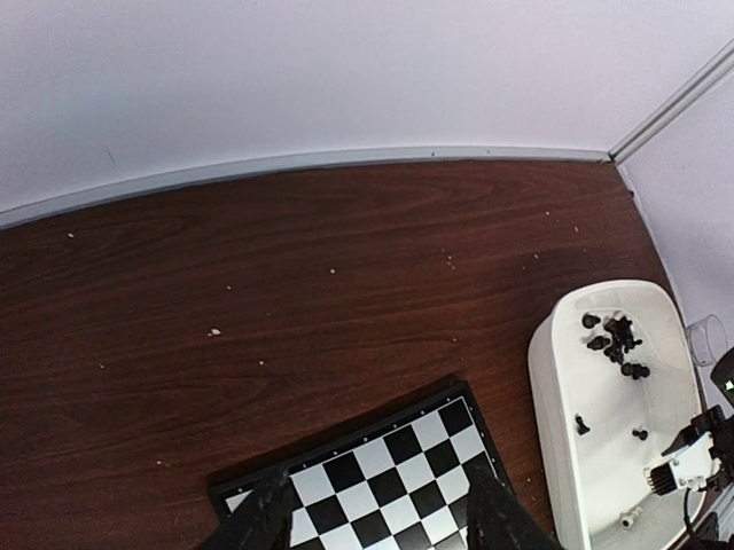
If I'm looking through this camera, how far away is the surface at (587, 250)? 53.3 cm
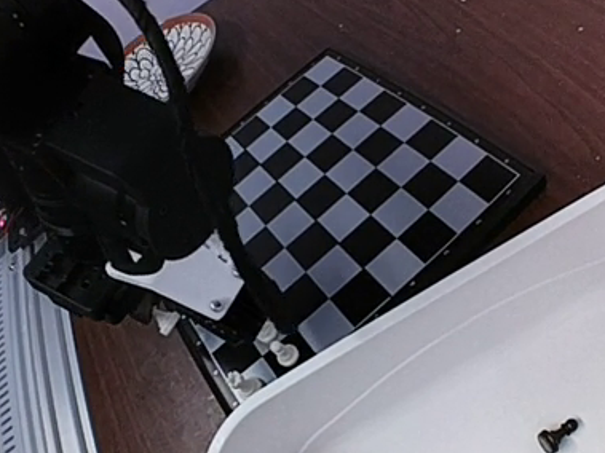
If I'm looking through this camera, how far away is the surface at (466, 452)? 29.5 cm
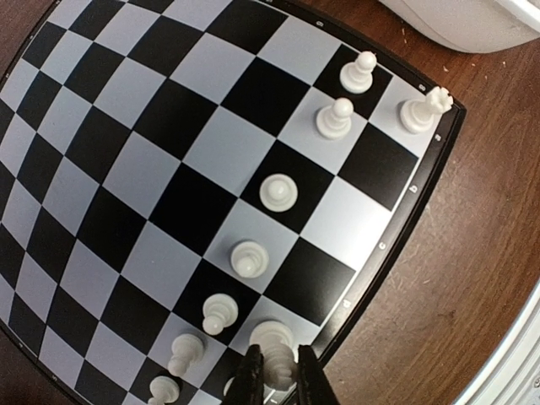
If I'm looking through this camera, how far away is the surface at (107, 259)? 12.3 cm
